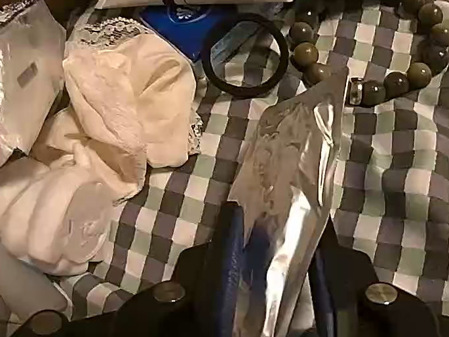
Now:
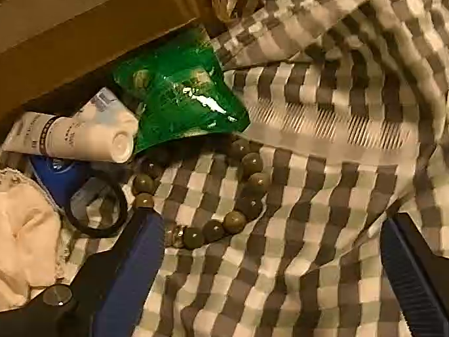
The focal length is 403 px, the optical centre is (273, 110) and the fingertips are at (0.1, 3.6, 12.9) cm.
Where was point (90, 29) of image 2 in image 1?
out of view
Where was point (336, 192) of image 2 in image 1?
out of view
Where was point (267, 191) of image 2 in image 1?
out of view
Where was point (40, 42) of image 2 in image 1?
out of view
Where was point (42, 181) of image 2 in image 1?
[163, 35]
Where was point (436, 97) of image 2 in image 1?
out of view
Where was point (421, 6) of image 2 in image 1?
out of view
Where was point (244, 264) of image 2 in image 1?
[437, 120]
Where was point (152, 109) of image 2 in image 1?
out of view
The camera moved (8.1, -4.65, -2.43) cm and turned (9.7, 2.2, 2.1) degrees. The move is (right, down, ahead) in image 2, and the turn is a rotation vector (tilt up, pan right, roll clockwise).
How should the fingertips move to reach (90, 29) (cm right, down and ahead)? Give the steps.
In image 1: out of view, so can't triangulate
Depth by eye ≈ 21.7 cm
Right of the camera ≈ -10.8 cm
Down from the camera ≈ -4.7 cm
Offset = (right, down, depth) - fingertips = (-10.8, -4.7, 21.7) - (0.1, 3.6, 12.9) = (-10.9, -8.3, 8.8) cm
Between the fingers? no
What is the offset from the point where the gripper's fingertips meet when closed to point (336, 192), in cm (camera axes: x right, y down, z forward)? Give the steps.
In image 1: out of view, so can't triangulate
Depth by eye ≈ 19.5 cm
Right of the camera = (x - centre x) * depth / focal length = (336 - 273) * 19.5 / 403 = 3.0 cm
Down from the camera = (y - centre y) * depth / focal length = (192 - 110) * 19.5 / 403 = 4.0 cm
Offset = (right, down, depth) - fingertips = (3.0, 4.0, 19.5) - (0.1, 3.6, 12.9) = (2.9, 0.4, 6.6) cm
Between the fingers? no
